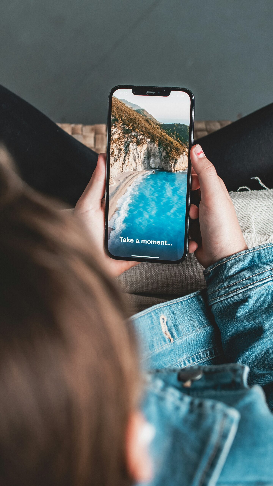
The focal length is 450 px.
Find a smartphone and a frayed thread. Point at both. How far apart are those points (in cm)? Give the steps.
Smartphone: at (148, 172), depth: about 37.6 cm
Frayed thread: at (259, 181), depth: about 48.2 cm
Gap in the image plane: about 12.3 cm
Depth gap = 48.2 - 37.6 = 10.6 cm
Distance = sqrt(gap in the image plane^2 + depth gap^2) = sqrt(12.3^2 + 10.6^2) = 16.2 cm
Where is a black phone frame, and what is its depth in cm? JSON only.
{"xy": [189, 175], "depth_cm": 37.1}
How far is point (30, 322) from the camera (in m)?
0.182
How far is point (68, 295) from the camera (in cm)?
18.8
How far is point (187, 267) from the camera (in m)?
0.409
